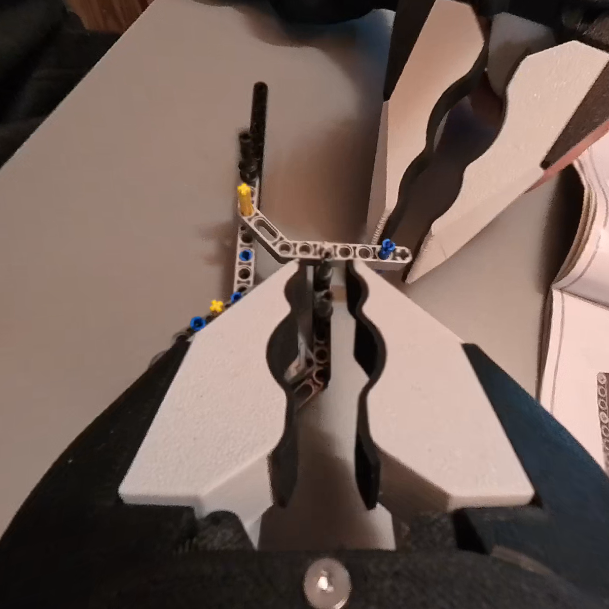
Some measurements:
Prompt: How much distance separates the camera from the long black beam at (x=258, y=113)?
Response: 213 mm.

Prompt: What's the distance to the point at (x=550, y=239) from the camera position?
Response: 215 mm.

Prompt: hey which is further back, the point at (x=419, y=444) or the light grey bent beam at (x=314, y=250)
Response: The light grey bent beam at (x=314, y=250).

Prompt: In this image, is the point at (x=368, y=331) over 220 mm away from the camera?
Response: No.

